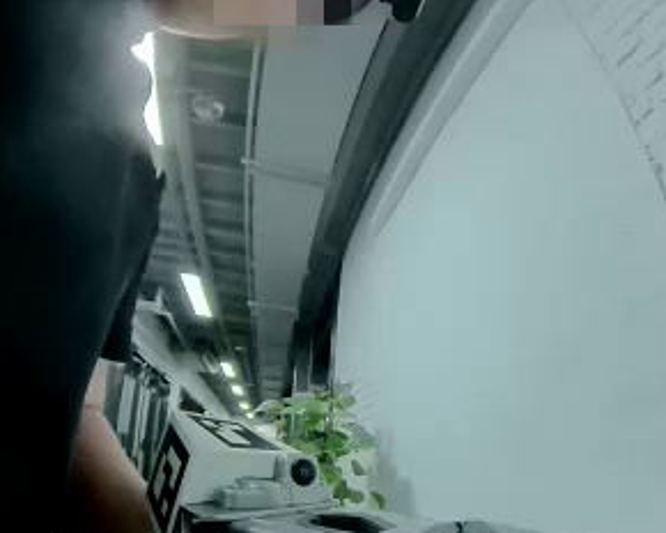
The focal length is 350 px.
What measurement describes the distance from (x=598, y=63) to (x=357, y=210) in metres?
2.124

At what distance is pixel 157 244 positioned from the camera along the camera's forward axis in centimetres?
331.3

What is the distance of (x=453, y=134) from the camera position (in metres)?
1.336

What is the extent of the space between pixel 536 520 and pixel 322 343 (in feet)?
9.736

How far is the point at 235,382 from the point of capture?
16.939 ft

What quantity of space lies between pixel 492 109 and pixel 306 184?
1499 millimetres

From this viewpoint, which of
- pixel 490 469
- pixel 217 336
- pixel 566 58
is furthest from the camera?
pixel 217 336

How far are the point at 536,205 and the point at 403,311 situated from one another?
811mm

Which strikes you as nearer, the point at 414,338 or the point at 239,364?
the point at 414,338

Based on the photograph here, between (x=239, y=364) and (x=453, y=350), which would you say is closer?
(x=453, y=350)

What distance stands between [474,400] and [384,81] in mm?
1860

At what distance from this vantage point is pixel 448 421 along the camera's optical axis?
0.895 m

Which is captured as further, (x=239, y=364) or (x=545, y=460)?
(x=239, y=364)

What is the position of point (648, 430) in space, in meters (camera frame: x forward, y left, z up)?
(0.317, -0.444, -0.223)

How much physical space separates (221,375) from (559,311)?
16.611ft

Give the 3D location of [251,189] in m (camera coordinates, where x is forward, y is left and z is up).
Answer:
(2.461, 0.539, 0.504)

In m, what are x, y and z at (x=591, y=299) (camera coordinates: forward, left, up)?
(0.504, -0.452, -0.039)

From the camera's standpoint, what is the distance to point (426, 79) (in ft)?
6.256

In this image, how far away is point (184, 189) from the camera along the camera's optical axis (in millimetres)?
2768

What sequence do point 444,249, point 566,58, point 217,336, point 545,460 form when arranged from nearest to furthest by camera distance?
point 545,460, point 566,58, point 444,249, point 217,336

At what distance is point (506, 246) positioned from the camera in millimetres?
815

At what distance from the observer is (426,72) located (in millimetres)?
1900

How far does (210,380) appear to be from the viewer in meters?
5.029
